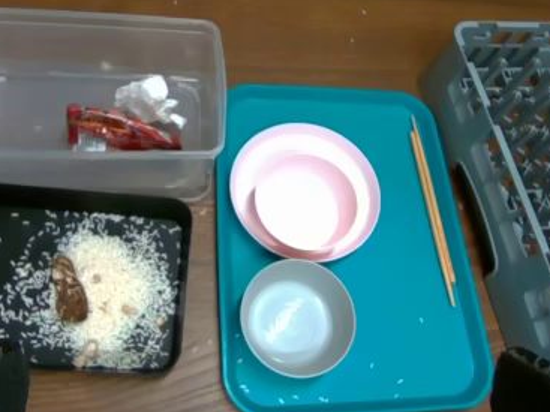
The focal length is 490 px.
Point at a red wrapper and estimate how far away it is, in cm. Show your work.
Pixel: (96, 125)
Opposite edges: (68, 126), (162, 131)
Apparent size = sqrt((162 - 68)^2 + (131 - 126)^2) = 94 px
True size ≈ 10.9 cm
Distance = focal length * true size / apparent size = 490 * 10.9 / 94 = 56.8 cm
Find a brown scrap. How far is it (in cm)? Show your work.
Pixel: (72, 298)
Opposite edges: (66, 259), (73, 321)
Apparent size = sqrt((73 - 66)^2 + (321 - 259)^2) = 62 px
True size ≈ 6.6 cm
Distance = focal length * true size / apparent size = 490 * 6.6 / 62 = 52.2 cm
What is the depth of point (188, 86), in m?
0.65
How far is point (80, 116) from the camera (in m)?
0.55
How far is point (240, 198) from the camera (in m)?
0.58
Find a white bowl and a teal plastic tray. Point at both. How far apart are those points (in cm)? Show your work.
White bowl: at (298, 321), depth ≈ 53.5 cm
Teal plastic tray: at (415, 366), depth ≈ 54.1 cm
Gap in the image plane ≈ 14.1 cm
Depth gap = 54.1 - 53.5 = 0.6 cm
Total distance = sqrt(gap in the image plane^2 + depth gap^2) = sqrt(14.1^2 + 0.6^2) = 14.1 cm
